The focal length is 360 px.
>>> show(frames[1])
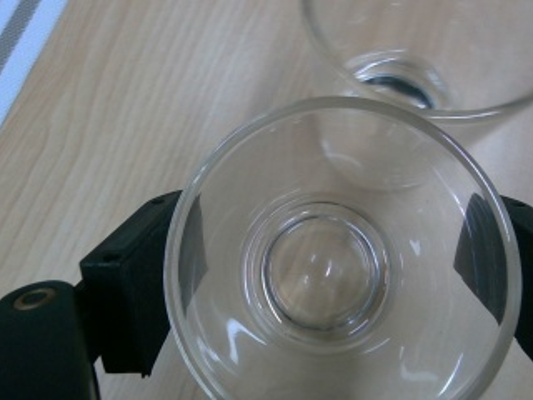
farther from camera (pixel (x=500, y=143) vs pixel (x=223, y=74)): pixel (x=223, y=74)
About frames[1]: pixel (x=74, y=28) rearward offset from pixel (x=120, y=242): 12.9 cm
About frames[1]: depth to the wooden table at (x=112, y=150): 18.5 cm
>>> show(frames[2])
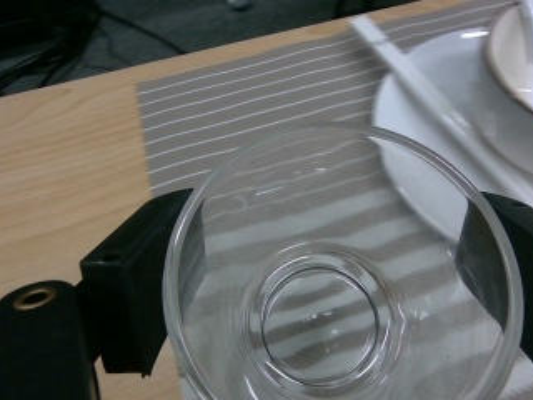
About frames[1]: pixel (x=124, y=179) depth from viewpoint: 18.1 cm
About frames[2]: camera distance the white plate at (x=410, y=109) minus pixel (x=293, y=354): 9.8 cm
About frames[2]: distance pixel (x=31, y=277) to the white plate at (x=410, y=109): 25.9 cm
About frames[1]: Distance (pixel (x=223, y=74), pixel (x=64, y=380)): 16.2 cm
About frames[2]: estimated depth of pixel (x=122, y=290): 6.9 cm
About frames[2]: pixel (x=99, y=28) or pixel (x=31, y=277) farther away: pixel (x=99, y=28)
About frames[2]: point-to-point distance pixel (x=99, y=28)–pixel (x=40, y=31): 18.0 cm
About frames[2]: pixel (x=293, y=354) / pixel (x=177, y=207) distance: 8.3 cm
